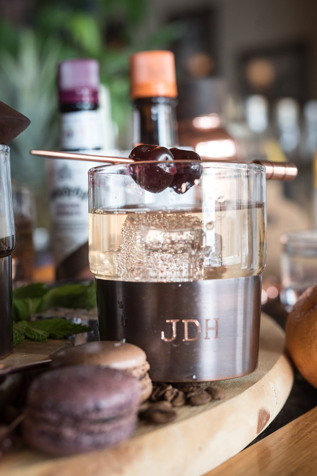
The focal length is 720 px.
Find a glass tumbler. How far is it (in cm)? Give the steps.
Location: (181, 264)
Edge pixels: (158, 163), (204, 379)
Apparent size = √((204 − 158)² + (379 − 163)²) = 221 px
Actual size ≈ 9.1 cm
Depth = focal length × actual size / apparent size = 720 × 9.1 / 221 = 29.6 cm
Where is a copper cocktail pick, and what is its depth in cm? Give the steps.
Location: (269, 167)
Edge pixels: (30, 151), (296, 171)
Apparent size = √((296 − 30)² + (171 − 151)²) = 267 px
Actual size ≈ 12.5 cm
Depth = focal length × actual size / apparent size = 720 × 12.5 / 267 = 33.7 cm
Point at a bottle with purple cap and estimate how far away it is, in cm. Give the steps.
Location: (72, 171)
Edge pixels: (67, 278), (80, 59)
Apparent size = √((80 − 67)² + (278 − 59)²) = 219 px
Actual size ≈ 13.4 cm
Depth = focal length × actual size / apparent size = 720 × 13.4 / 219 = 44.1 cm
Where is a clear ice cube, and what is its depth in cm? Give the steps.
Location: (161, 248)
Edge pixels: (118, 252), (202, 244)
Apparent size = √((202 − 118)² + (252 − 244)²) = 84 px
Actual size ≈ 3.5 cm
Depth = focal length × actual size / apparent size = 720 × 3.5 / 84 = 30.0 cm
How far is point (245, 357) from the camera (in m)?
0.303
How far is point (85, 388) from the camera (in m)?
0.246
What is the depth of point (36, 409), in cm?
24.5
